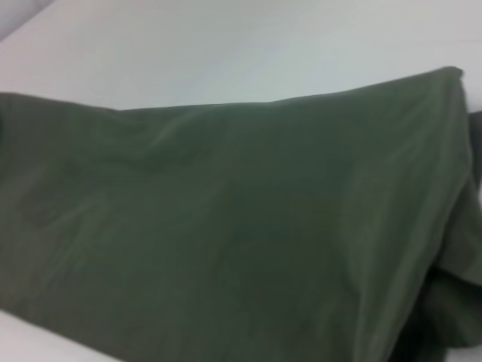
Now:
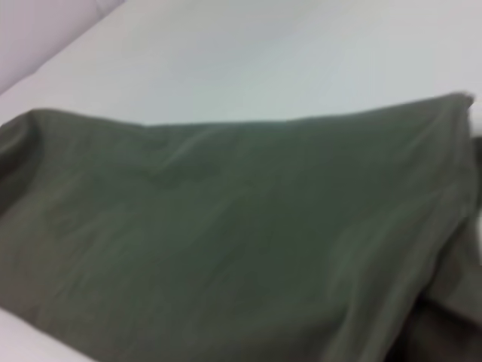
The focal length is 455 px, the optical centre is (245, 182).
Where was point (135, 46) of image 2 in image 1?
[84, 39]
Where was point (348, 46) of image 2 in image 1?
[316, 57]
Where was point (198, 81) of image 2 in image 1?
[151, 89]
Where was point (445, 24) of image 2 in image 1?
[423, 38]
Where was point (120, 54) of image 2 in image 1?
[66, 48]
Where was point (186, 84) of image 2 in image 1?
[137, 91]
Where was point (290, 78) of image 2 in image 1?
[252, 94]
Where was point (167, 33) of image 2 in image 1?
[119, 26]
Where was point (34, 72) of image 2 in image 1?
out of view
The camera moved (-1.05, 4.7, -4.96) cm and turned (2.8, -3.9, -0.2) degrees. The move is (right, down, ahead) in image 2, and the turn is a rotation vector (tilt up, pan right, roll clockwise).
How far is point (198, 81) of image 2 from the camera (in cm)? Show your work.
In image 1: (151, 89)
Lens distortion: small
Without the rotation = (151, 89) rotated by (-2.8, 3.9, 0.2) degrees = (184, 113)
Disparity in y = 113 - 81 = 32 px
Pixels from centre = 113 - 182 = -69 px
Depth = (focal length * move down - pixels from centre * move ahead) / disparity = (455 * 4.7 - (-69) * (-4.96)) / 32 = (2138.5 - 342.24) / 32 = 1796.26 / 32 = 56.1 cm
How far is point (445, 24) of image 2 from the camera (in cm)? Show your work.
In image 1: (423, 38)
Lens distortion: small
Without the rotation = (423, 38) rotated by (-2.8, 3.9, 0.2) degrees = (457, 59)
Disparity in y = 59 - 24 = 35 px
Pixels from centre = 59 - 182 = -123 px
Depth = (focal length * move down - pixels from centre * move ahead) / disparity = (455 * 4.7 - (-123) * (-4.96)) / 35 = (2138.5 - 610.08) / 35 = 1528.42 / 35 = 43.7 cm
